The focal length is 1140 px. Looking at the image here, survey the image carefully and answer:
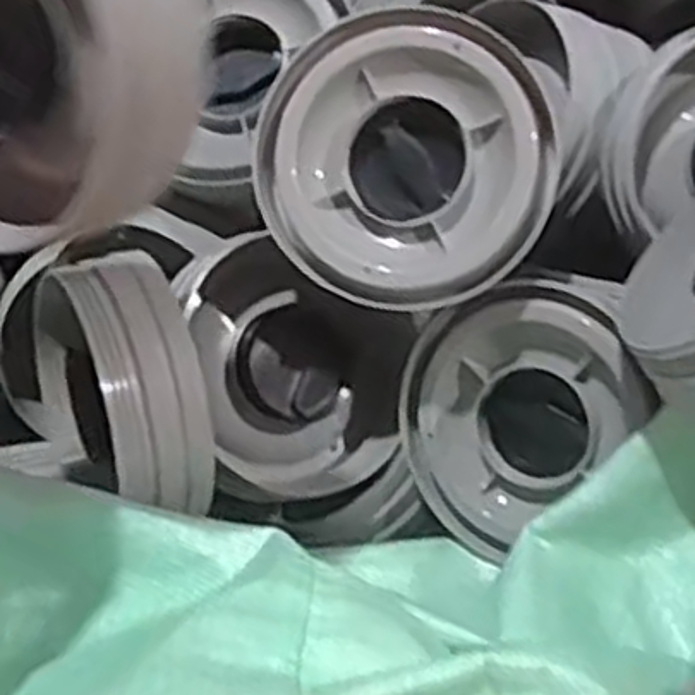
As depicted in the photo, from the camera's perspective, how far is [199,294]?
67.4cm

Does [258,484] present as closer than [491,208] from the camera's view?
No

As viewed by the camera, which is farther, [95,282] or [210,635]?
[95,282]

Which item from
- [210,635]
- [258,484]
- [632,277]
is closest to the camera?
[210,635]

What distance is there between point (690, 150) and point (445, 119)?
0.145 metres

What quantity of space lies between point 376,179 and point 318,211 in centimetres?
3.8

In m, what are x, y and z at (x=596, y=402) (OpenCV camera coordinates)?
(0.135, 0.030, 0.611)

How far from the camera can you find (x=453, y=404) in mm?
655

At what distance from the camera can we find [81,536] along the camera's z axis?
1.943 ft

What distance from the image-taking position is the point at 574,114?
25.64 inches

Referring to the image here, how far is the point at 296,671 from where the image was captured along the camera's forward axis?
46.6cm

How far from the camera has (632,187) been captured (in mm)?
647

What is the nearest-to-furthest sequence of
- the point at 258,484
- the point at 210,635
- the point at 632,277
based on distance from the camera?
the point at 210,635 < the point at 632,277 < the point at 258,484

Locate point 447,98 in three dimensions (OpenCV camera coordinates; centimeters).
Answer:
(5.3, -13.3, 60.3)

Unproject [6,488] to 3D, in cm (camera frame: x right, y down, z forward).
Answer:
(-17.6, 7.3, 61.3)

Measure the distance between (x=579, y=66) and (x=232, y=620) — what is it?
376 mm

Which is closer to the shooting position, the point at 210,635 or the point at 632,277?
the point at 210,635

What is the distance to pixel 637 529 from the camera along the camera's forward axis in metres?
0.581

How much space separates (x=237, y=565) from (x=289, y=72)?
259 millimetres

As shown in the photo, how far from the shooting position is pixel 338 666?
47.0cm

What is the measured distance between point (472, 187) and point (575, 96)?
0.103 m

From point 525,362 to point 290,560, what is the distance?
0.180m

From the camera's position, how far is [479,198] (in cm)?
60.1
